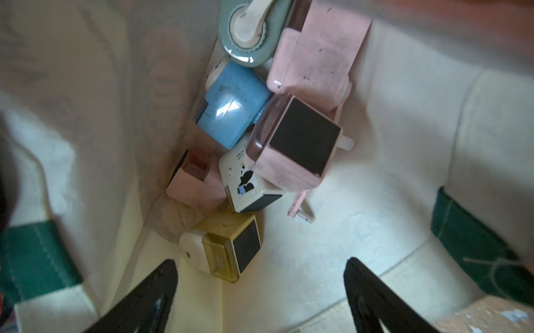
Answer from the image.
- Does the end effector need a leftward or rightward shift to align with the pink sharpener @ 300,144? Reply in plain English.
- To line up with the pink sharpener @ 300,144, the gripper must shift right.
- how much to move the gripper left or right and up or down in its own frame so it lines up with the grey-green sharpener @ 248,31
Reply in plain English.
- The in-plane displacement from the gripper axis to the grey-green sharpener @ 248,31 amounts to 0.5 in to the left and 4.3 in up.
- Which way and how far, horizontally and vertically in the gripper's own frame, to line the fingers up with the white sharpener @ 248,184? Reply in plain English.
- In the gripper's frame, pointing the fingers straight at the white sharpener @ 248,184 calls for a shift of 0.7 in to the left and 1.0 in down.
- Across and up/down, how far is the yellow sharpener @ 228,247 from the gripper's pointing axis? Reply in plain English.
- To line the gripper up with the yellow sharpener @ 228,247 in its own frame, it should move 1.4 in to the left and 2.9 in down.
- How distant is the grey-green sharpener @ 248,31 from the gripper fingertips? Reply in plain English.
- Straight-line range from the fingertips to the grey-green sharpener @ 248,31: 6.0 in.
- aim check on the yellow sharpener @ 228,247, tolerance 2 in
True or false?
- False.
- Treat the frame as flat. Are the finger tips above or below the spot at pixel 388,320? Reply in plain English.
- In the frame, the finger tips are above the spot at pixel 388,320.
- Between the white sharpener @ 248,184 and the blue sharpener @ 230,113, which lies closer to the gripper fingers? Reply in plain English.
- Of the white sharpener @ 248,184 and the blue sharpener @ 230,113, the one closer to the gripper's fingertips is the white sharpener.
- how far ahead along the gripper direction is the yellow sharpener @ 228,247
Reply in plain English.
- Moving straight along its axis, the tool tip reaches the level of the yellow sharpener @ 228,247 after 3.0 in.
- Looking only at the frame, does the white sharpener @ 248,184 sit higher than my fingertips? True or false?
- True.
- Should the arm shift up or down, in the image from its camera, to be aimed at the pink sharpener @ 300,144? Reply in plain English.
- For the fingers to point right at the pink sharpener @ 300,144, the wrist-cam view says move up.
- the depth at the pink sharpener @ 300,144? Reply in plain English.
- The pink sharpener @ 300,144 lies at roughly 5.4 in from the camera.
